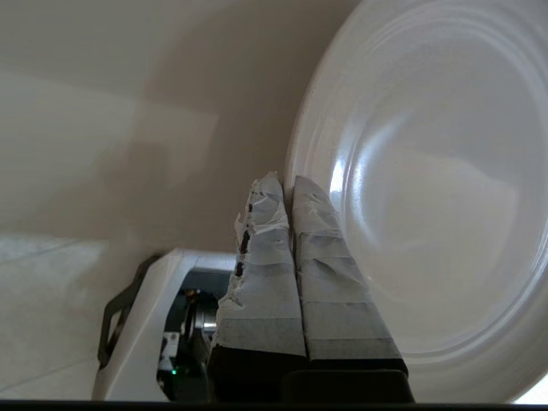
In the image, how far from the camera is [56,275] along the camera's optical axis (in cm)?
93.4

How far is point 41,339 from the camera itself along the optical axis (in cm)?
94.2

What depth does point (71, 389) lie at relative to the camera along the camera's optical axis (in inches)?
38.77

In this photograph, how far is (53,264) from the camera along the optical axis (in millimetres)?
928

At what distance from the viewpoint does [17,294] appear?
2.973ft

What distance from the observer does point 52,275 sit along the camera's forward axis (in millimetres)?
931

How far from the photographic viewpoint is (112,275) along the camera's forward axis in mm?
990

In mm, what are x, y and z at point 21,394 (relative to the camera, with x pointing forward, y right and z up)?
(918, -656, -491)

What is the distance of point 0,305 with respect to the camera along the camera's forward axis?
0.895m

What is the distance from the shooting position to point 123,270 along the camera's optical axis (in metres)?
1.000
